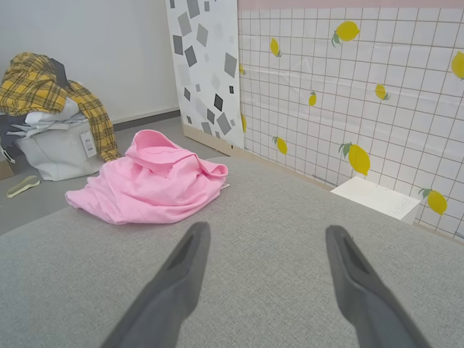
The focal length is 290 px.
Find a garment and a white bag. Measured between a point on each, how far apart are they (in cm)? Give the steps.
Garment: pixel (154, 185), depth ≈ 38.5 cm
White bag: pixel (59, 151), depth ≈ 123.4 cm
Offset across the image ≈ 73.4 cm
Depth offset = 123.4 − 38.5 = 84.9 cm
Straight-line distance = √(offset across the image² + depth offset²) = √(73.4² + 84.9²) = 112.2 cm
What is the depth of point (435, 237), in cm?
37.0
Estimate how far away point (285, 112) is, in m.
1.084
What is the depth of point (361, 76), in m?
0.830
